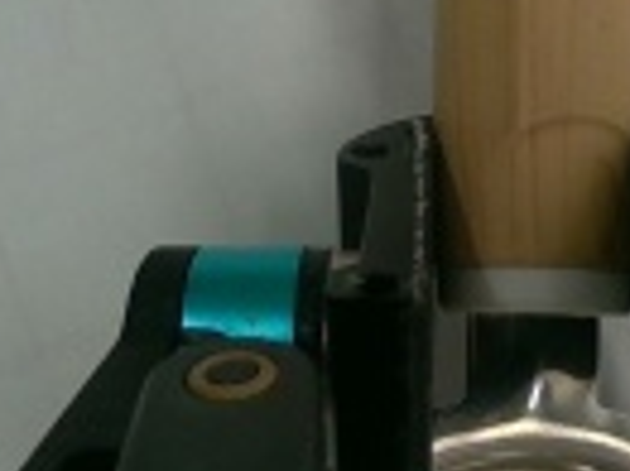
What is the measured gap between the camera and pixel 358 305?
0.069 metres

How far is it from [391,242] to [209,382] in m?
0.017

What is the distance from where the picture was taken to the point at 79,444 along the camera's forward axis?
70 millimetres

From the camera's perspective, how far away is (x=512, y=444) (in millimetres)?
97

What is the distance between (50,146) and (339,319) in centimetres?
5.6

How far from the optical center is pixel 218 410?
0.065 m

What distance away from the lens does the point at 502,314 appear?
0.095m

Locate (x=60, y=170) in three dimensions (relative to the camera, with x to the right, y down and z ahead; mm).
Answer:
(-27, -7, 115)

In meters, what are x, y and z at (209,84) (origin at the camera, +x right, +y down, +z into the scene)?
(-0.011, -0.017, 0.115)

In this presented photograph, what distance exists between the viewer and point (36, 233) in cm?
11.5

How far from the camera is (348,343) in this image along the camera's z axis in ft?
0.231

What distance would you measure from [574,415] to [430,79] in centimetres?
3.9

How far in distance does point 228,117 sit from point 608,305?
0.046 m

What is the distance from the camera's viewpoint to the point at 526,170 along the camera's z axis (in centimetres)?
9.2

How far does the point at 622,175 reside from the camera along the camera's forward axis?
0.092 metres

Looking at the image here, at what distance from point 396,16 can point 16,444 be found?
0.199 ft

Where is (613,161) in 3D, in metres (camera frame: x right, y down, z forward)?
(0.027, -0.007, 0.092)
